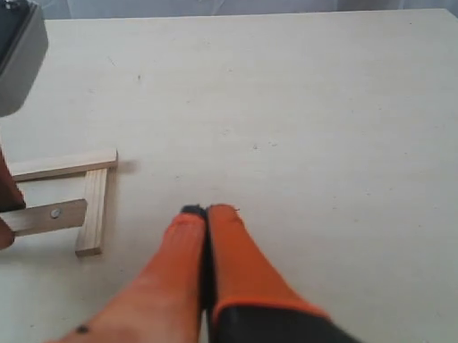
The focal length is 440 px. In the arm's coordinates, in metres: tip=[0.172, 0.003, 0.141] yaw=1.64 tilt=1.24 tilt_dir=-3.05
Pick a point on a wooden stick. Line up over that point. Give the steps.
Wooden stick: pixel (30, 221)
Going straight down, the gripper lands: below the picture
Offset right in the picture ≈ -0.125 m
Offset up in the picture ≈ 0.118 m
Picture right, in the arm's axes = (cos(yaw), sin(yaw)) = (cos(1.64), sin(1.64)) = (-0.069, 0.998)
Picture up, in the arm's axes = (-sin(yaw), cos(yaw)) = (-0.998, -0.069)
Move = offset right × picture right + offset up × picture up = -0.125 × (-0.069, 0.998) + 0.118 × (-0.998, -0.069) = (-0.109, -0.133) m
Target = tip + move = (0.172, 0.003) + (-0.109, -0.133) = (0.063, -0.130) m
Length of the move = √((-0.109)² + (-0.133)²) = 0.172 m
Lined up before the move (within 0.02 m)? 0.172 ≥ 0.02, so no
